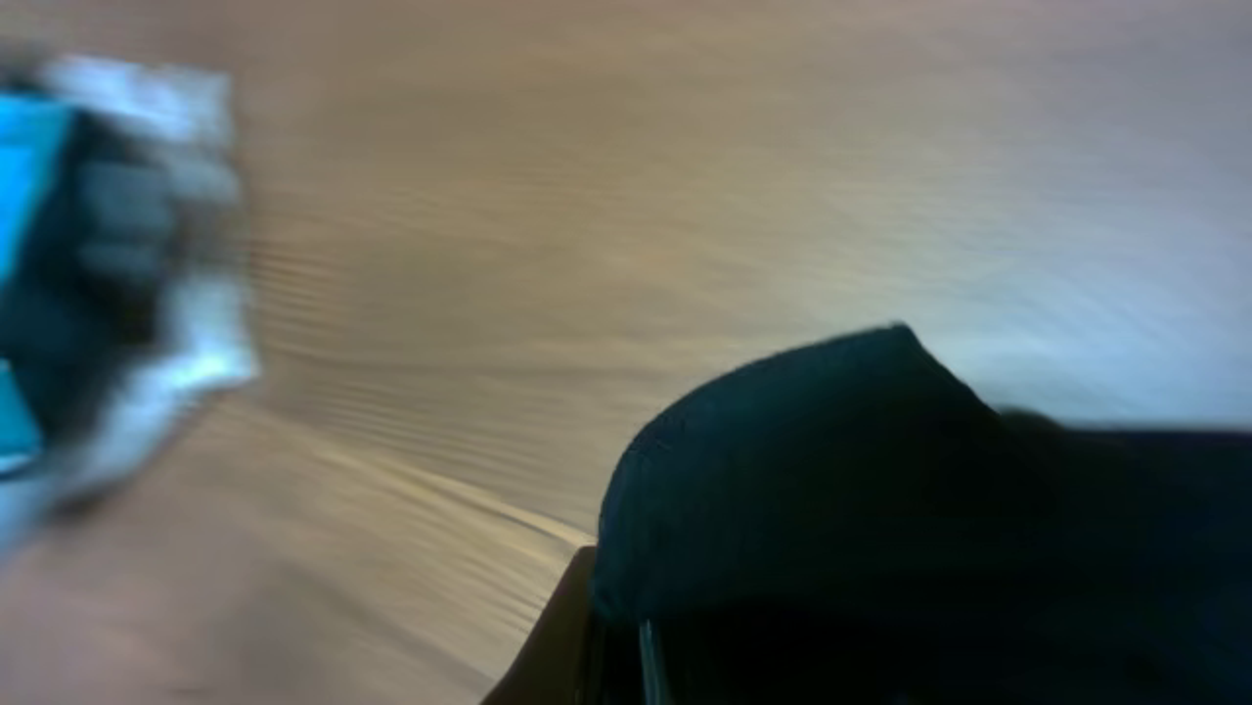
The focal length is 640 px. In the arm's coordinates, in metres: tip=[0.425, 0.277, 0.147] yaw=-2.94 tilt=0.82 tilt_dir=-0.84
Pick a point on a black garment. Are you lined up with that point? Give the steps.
Black garment: at (984, 555)
Where the gripper would land, going straight down: (827, 544)
Error right in the picture ≈ 0.050 m
Error up in the picture ≈ -0.002 m
Picture right, in the arm's axes = (cos(yaw), sin(yaw)) = (cos(-2.94), sin(-2.94)) = (-0.980, -0.200)
Picture up, in the arm's axes = (-sin(yaw), cos(yaw)) = (0.200, -0.980)
Move = error right · picture right + error up · picture up = 0.050 · (-0.980, -0.200) + (-0.002) · (0.200, -0.980) = (-0.049, -0.008) m
Target = tip + move = (0.425, 0.277) + (-0.049, -0.008) = (0.376, 0.269) m
Length of the move = √((-0.049)² + (-0.008)²) = 0.050 m
Lined up (within 0.02 m)? 0.050 ≥ 0.02, so no
